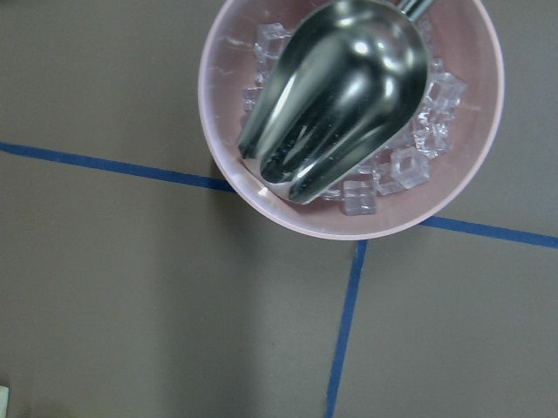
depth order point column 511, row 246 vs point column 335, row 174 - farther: point column 511, row 246
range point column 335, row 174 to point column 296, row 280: 13 centimetres
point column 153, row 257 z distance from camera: 38 centimetres
